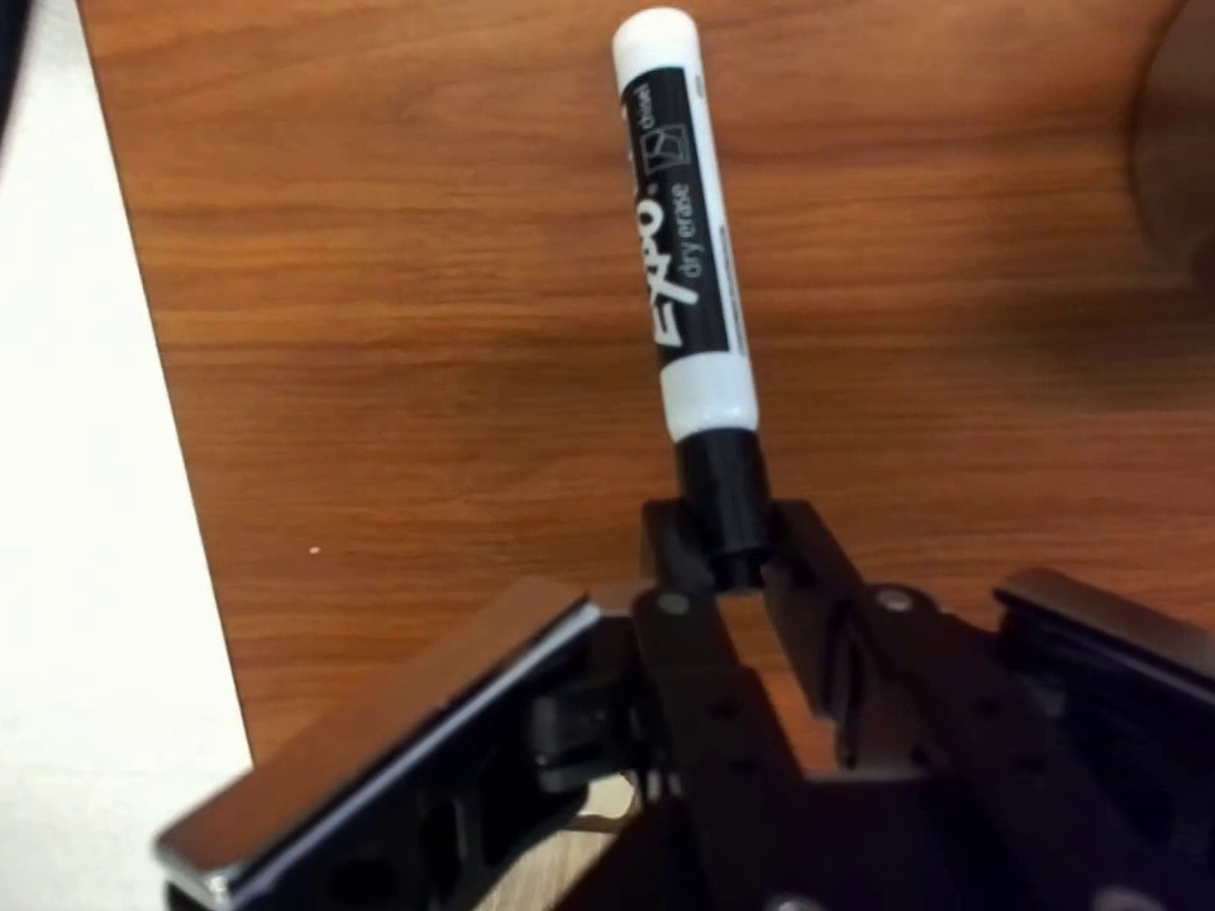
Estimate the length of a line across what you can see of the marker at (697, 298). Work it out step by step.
True span ≈ 1.6 cm
Edge pixels: (649, 306), (736, 292)
Apparent span = sqrt((736 - 649)^2 + (306 - 292)^2) = 88 px
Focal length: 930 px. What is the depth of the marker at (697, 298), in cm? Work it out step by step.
Depth = focal length * true span / apparent span = 930 * 1.6 / 88 = 16.9 cm
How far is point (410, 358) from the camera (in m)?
0.246
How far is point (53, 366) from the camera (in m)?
1.012
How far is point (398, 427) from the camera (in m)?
0.253
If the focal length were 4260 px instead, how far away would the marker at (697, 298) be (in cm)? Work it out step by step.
Depth = focal length * true span / apparent span = 4260 * 1.6 / 88 = 77.5 cm
